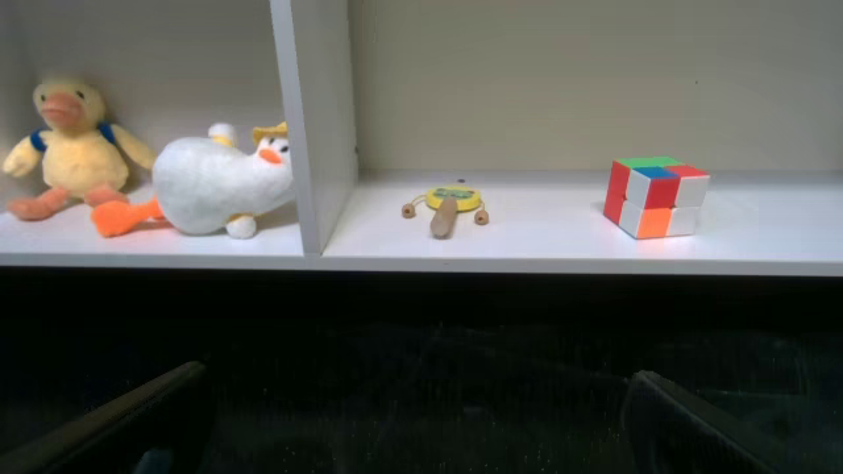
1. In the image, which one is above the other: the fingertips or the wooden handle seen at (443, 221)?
the wooden handle seen at (443, 221)
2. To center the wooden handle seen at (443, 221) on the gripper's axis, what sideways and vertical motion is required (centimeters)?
1.4 cm right / 7.4 cm down
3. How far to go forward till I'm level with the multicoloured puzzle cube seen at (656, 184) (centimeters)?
22.4 cm
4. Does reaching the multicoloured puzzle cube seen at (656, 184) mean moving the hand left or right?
right
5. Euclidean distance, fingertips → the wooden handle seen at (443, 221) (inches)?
9.7 in
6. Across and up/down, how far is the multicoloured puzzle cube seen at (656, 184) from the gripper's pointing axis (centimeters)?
16.8 cm right / 3.8 cm down
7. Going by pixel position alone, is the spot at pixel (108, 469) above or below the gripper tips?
below
